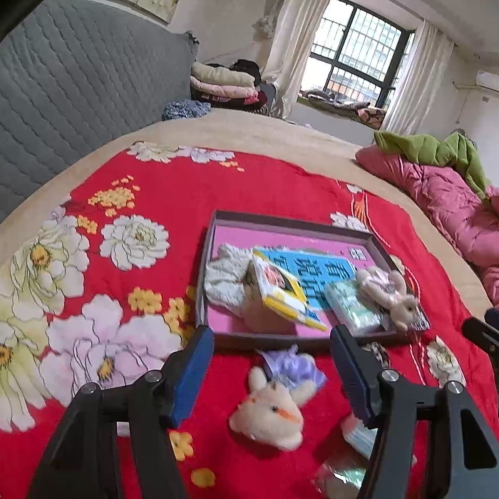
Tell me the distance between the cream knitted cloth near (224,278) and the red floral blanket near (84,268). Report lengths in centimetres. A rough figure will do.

roughly 18 cm

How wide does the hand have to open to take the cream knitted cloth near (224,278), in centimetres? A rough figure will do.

My estimate is 5 cm.

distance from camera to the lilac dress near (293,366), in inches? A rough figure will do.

Roughly 8 in from the viewpoint.

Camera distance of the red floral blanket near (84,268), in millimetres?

Maybe 223 mm.

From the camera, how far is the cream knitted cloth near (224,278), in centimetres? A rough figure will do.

The cream knitted cloth near (224,278) sits about 26 cm away.

